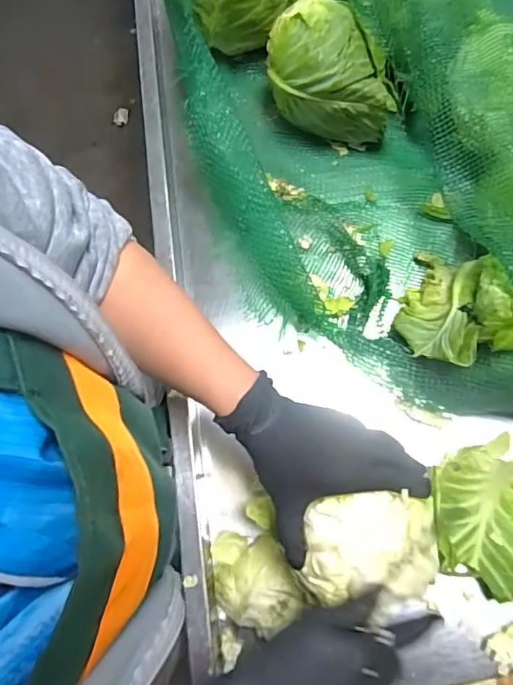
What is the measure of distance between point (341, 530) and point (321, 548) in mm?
20

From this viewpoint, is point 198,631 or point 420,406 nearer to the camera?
point 198,631

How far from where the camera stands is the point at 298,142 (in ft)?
2.13

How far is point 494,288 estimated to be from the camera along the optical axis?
1.513ft

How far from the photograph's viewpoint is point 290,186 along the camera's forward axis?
623 mm

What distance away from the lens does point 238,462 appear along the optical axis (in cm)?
62.0

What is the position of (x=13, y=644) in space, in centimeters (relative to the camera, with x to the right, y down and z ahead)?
(-10.0, 12.5, 24.4)

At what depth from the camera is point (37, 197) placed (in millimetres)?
315

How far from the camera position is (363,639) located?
36.6 cm

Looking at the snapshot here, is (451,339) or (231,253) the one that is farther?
(231,253)

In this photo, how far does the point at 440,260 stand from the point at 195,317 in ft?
1.11

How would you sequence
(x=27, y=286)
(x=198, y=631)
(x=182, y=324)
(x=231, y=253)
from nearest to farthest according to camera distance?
(x=27, y=286), (x=182, y=324), (x=198, y=631), (x=231, y=253)

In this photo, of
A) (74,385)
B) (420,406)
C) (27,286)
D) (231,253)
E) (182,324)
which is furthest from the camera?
(231,253)

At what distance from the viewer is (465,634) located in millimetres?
481

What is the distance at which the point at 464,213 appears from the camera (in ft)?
1.66

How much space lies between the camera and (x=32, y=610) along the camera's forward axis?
258 millimetres

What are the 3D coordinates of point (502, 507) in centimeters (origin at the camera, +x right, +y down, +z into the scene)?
(25.1, 16.1, 49.9)

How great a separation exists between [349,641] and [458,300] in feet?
1.07

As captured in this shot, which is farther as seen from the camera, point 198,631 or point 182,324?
point 198,631

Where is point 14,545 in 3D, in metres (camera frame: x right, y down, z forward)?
(-0.098, 0.081, 0.233)

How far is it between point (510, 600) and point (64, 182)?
20.33 inches

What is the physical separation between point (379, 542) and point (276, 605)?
0.451ft

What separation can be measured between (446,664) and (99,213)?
49.7 cm
